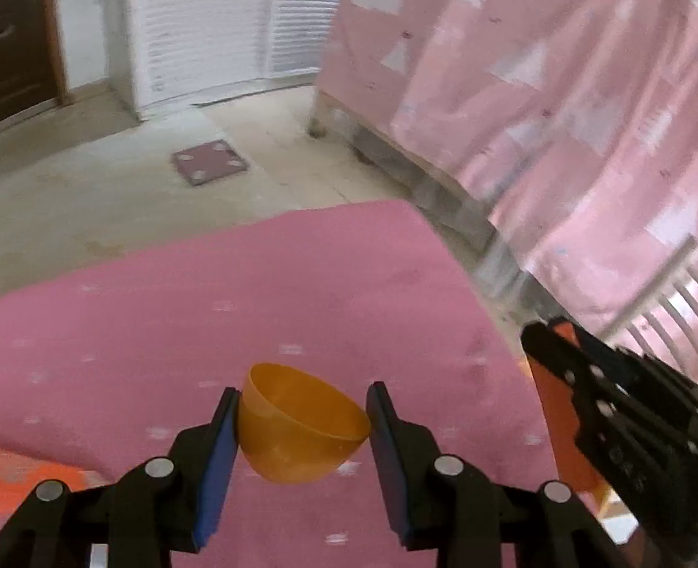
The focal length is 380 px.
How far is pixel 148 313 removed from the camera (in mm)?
213

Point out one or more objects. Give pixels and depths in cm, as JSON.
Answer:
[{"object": "orange bowl", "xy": [301, 431], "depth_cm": 9.1}, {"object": "orange carton", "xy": [8, 474], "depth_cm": 11.3}, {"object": "pink tabletop", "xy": [118, 340], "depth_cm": 19.6}]

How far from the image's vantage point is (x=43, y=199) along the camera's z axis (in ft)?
3.741

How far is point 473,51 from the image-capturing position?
1.079 m

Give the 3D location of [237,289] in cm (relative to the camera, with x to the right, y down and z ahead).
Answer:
(-7.3, 0.3, 24.1)

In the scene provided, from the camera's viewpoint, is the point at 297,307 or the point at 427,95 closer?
the point at 297,307

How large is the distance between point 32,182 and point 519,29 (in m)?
2.016

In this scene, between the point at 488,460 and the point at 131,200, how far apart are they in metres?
1.443

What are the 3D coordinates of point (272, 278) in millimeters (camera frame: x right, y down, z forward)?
(-52, -4, 253)

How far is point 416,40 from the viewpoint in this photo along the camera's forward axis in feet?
3.752

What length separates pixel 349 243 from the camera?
0.290 metres

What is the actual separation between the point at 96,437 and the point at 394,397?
0.586ft

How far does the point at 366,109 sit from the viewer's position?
55.89 inches

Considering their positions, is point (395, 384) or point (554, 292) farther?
point (554, 292)

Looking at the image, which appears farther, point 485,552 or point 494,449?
point 494,449

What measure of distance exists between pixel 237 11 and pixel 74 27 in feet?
3.172

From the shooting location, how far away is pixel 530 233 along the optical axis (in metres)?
1.138

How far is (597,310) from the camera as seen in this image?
1075mm
